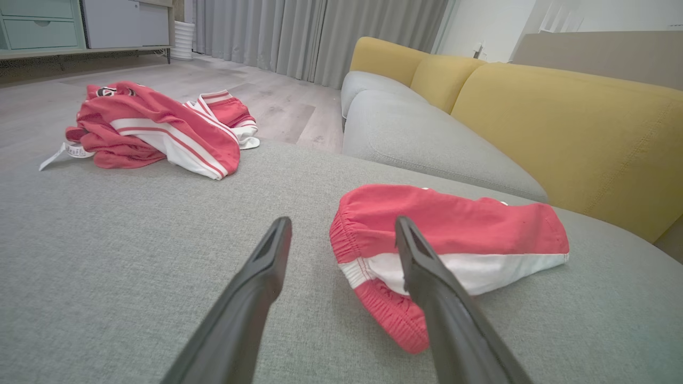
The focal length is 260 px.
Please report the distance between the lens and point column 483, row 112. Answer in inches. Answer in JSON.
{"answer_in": 50}
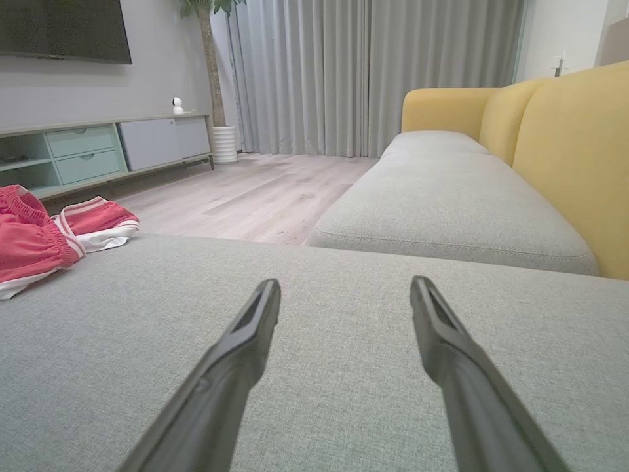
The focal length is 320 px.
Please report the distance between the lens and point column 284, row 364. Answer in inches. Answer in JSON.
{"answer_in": 10}
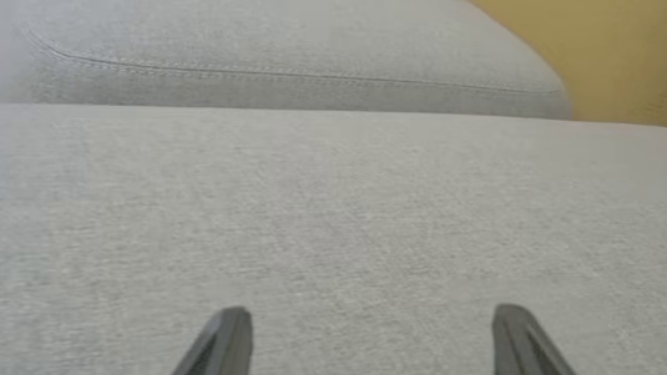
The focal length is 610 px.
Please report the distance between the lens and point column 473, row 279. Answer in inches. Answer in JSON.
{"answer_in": 9}
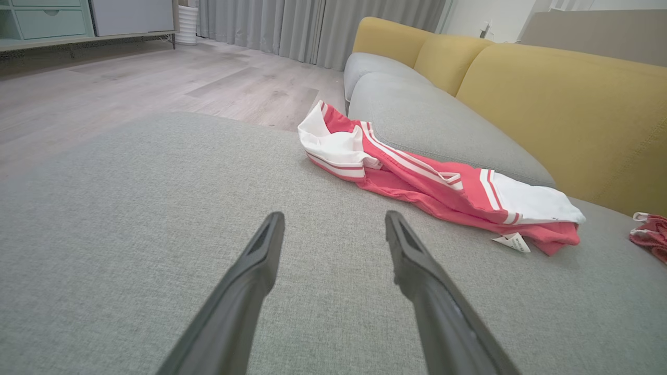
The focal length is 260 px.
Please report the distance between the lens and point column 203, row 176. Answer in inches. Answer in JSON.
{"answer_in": 11}
